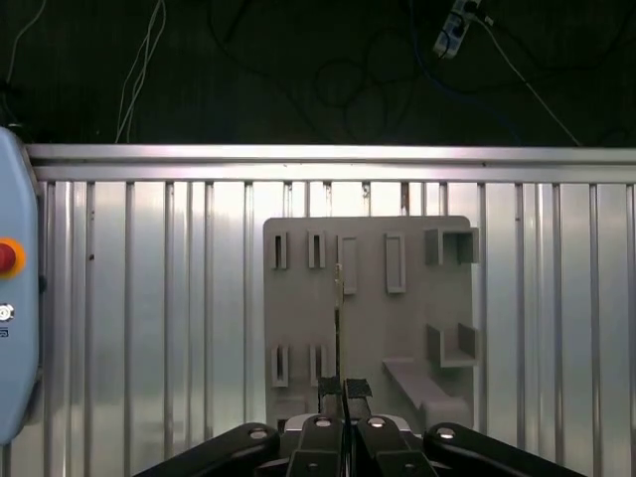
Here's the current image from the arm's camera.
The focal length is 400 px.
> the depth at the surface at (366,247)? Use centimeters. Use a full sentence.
The camera sees the surface at (366,247) at a depth of 39.1 cm.
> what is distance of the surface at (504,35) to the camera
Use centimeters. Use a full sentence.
The surface at (504,35) appears at a camera distance of 125.6 cm.
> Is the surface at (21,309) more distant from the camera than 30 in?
No
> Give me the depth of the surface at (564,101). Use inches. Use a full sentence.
In this image, the depth of the surface at (564,101) is roughly 49.5 in.
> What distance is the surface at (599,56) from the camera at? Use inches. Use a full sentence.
In camera coordinates, the surface at (599,56) has a depth of 49.8 in.
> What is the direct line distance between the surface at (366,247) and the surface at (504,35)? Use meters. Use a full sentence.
The distance from the surface at (366,247) to the surface at (504,35) is 1.233 m.
